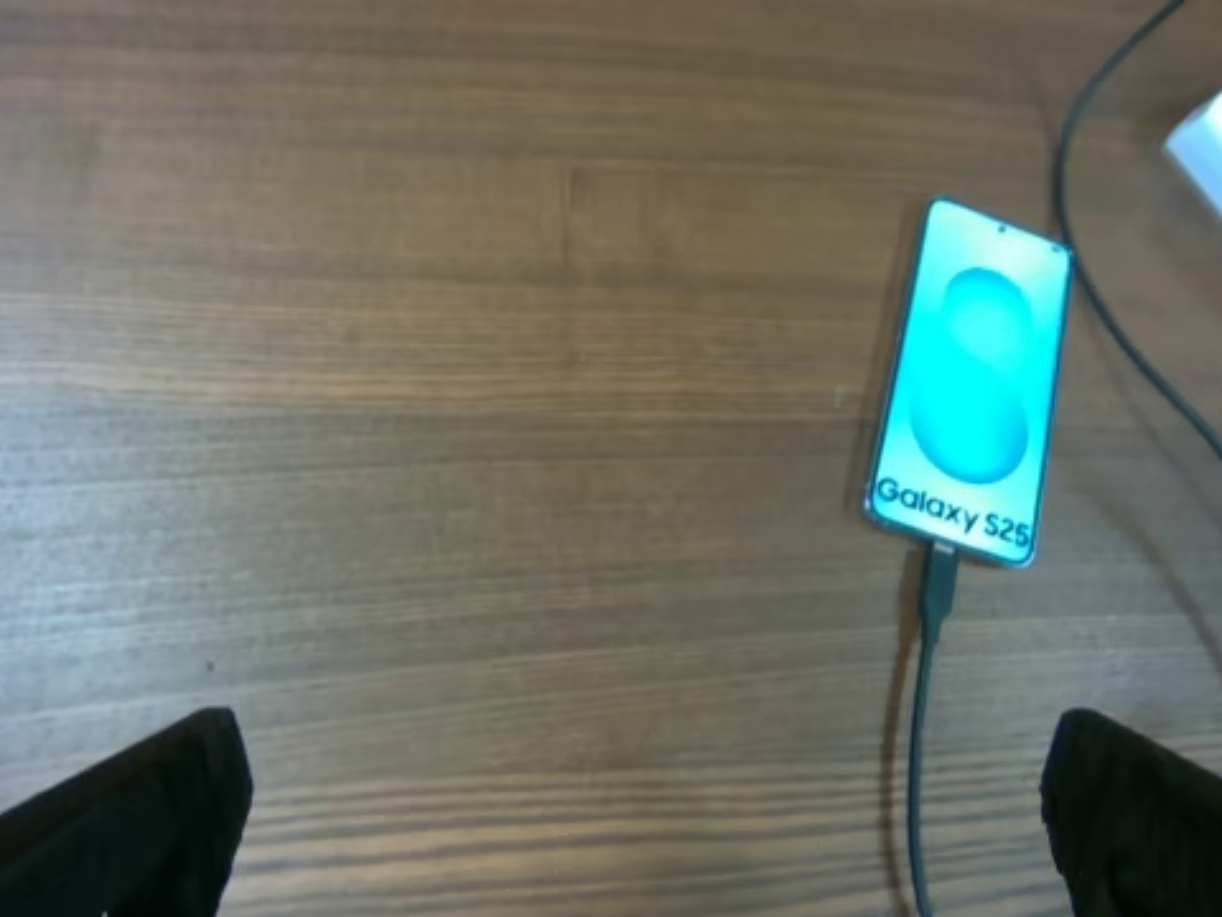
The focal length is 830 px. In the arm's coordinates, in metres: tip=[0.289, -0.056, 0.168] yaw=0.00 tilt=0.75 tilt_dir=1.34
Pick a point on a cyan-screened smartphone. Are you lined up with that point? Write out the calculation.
Cyan-screened smartphone: pixel (955, 475)
Where the gripper would land if lowered vertically: (532, 712)
Offset right in the picture ≈ 0.157 m
Offset up in the picture ≈ 0.087 m
Picture right, in the arm's axes = (cos(yaw), sin(yaw)) = (cos(0.00), sin(0.00)) = (1.000, 0.000)
Picture up, in the arm's axes = (-sin(yaw), cos(yaw)) = (0.000, 1.000)
Move = offset right × picture right + offset up × picture up = 0.157 × (1.000, 0.000) + 0.087 × (0.000, 1.000) = (0.157, 0.087) m
Target = tip + move = (0.289, -0.056) + (0.157, 0.087) = (0.446, 0.031) m
Length of the move = √(0.157² + 0.087²) = 0.179 m
Lined up (within 0.02 m)? 0.179 ≥ 0.02, so no
